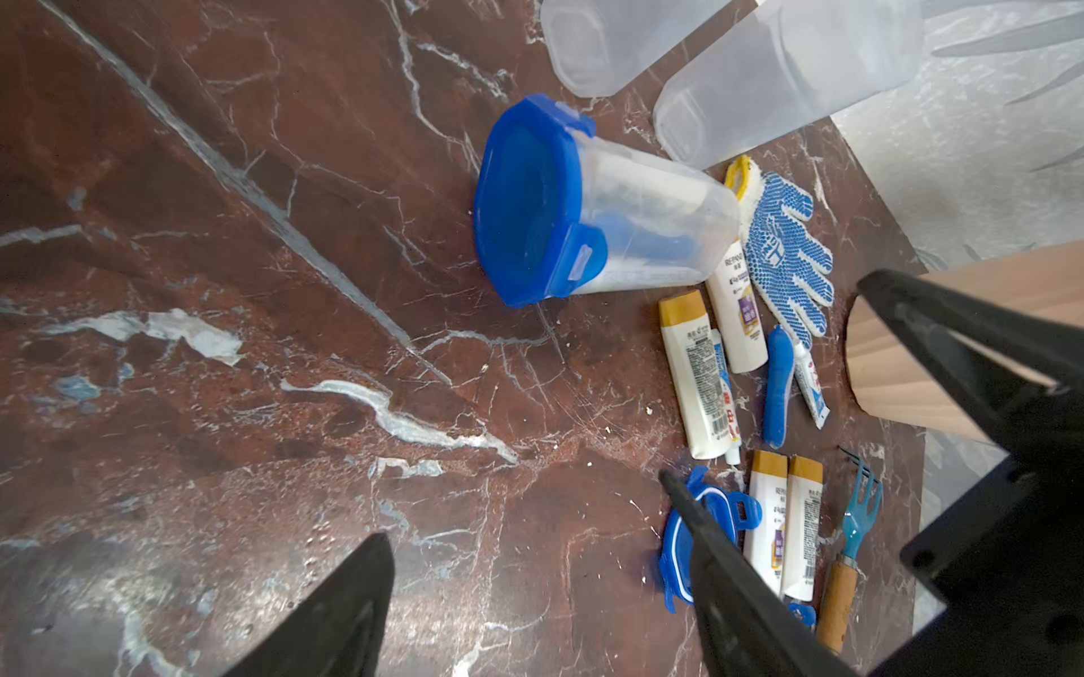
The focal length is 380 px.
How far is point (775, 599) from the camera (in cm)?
7.1
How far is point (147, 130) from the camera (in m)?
0.15
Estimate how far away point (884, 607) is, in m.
0.50
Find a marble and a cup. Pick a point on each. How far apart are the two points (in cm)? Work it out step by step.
Marble: pixel (294, 291), depth ≈ 17.3 cm
Cup: pixel (585, 218), depth ≈ 15.9 cm
Offset in the image plane ≈ 13.4 cm
Depth offset = 17.3 - 15.9 = 1.4 cm
Straight-line distance = √(offset in the image plane² + depth offset²) = √(13.4² + 1.4²) = 13.5 cm
